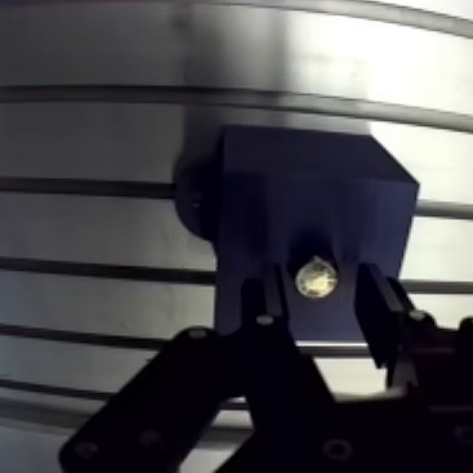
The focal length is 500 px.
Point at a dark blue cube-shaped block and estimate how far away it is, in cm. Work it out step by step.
Pixel: (318, 192)
Endpoints: (218, 228), (405, 243)
Size in pixels = √((405 − 218)² + (243 − 228)²) = 188 px
Physical size ≈ 7.2 cm
Depth = focal length × physical size ÷ size in pixels = 500 × 7.2 ÷ 188 = 19.1 cm
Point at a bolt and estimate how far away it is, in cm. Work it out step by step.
Pixel: (316, 280)
Endpoints: (301, 294), (331, 265)
Size in pixels = √((331 − 301)² + (294 − 265)²) = 42 px
Physical size ≈ 1.6 cm
Depth = focal length × physical size ÷ size in pixels = 500 × 1.6 ÷ 42 = 19.0 cm
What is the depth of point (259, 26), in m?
0.21
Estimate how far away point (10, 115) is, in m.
0.23
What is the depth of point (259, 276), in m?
0.19
